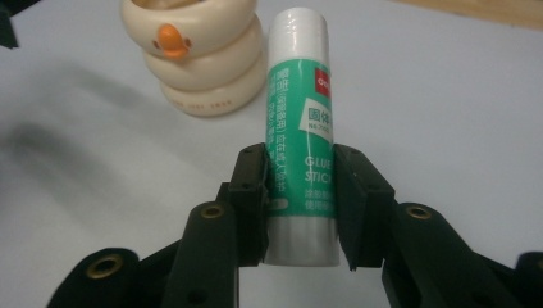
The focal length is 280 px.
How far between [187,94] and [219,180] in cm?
7.6

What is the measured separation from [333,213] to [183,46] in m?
0.159

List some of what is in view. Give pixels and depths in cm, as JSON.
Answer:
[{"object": "duck pot", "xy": [201, 57], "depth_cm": 20.2}]

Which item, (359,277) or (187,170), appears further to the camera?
(187,170)

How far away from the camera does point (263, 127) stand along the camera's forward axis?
9.64 inches

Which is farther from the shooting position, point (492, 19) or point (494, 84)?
point (492, 19)

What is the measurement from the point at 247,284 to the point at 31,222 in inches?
7.15

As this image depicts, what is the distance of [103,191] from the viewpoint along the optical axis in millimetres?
227

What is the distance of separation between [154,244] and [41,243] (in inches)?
3.54

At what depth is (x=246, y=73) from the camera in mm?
232

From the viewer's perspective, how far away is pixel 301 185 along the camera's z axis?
0.243ft

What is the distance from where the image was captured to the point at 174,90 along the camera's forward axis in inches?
9.22

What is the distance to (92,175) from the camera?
0.777 feet

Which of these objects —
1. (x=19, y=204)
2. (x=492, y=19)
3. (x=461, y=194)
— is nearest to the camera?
(x=461, y=194)

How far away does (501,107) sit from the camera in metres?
0.228

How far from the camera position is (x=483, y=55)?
263 mm

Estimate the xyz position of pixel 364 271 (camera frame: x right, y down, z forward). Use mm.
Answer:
(58, 74, 173)

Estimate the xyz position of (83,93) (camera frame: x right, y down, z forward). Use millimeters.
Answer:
(-201, -65, 297)
